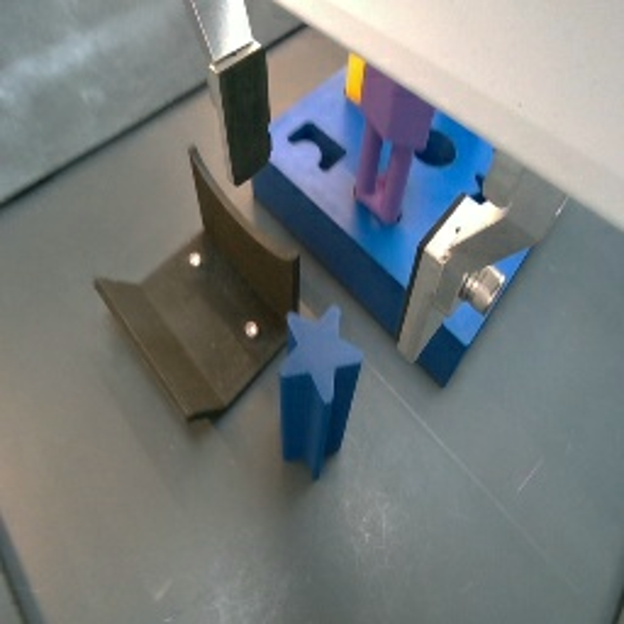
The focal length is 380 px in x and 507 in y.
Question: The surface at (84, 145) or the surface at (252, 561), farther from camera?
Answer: the surface at (84, 145)

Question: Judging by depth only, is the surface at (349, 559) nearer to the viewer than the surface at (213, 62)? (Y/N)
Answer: N

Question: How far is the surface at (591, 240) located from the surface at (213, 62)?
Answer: 40.4 cm

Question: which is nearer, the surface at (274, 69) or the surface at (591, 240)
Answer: the surface at (591, 240)

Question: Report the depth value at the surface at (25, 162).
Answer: 37.1 cm

